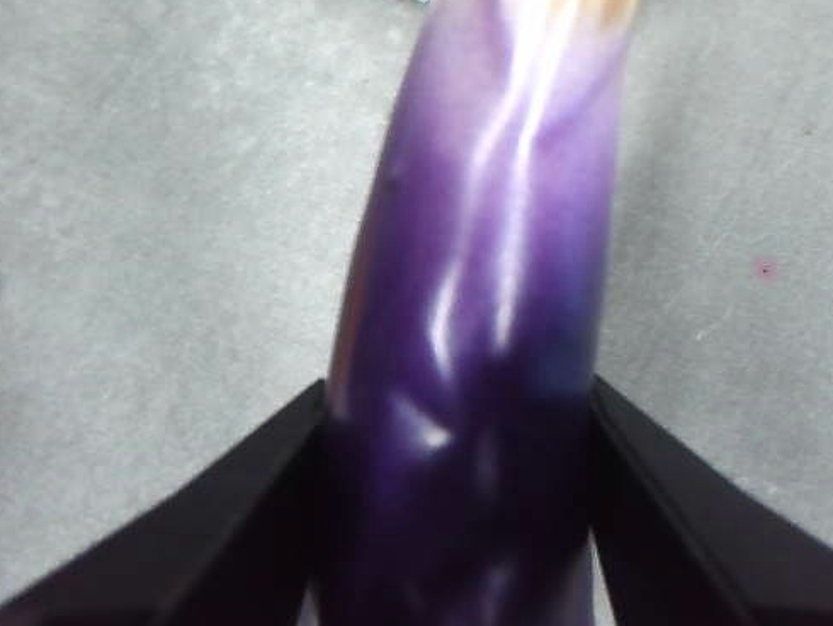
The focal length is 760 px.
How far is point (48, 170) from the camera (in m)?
0.33
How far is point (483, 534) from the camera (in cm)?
9.0
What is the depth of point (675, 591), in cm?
7.8
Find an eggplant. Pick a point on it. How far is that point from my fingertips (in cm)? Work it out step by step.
Where the fingertips would meet: pixel (456, 402), depth ≈ 12.3 cm
Eggplant: pixel (464, 344), depth ≈ 9.0 cm
Ahead = object depth - fingertip depth = 9.0 - 12.3 = -3.3 cm
Right of the fingertips ≈ 0.1 cm
Down from the fingertips ≈ -1.5 cm
Distance = sqrt(ahead^2 + right^2 + down^2) = sqrt((-3.3)^2 + 0.1^2 + (-1.5)^2) = 3.6 cm
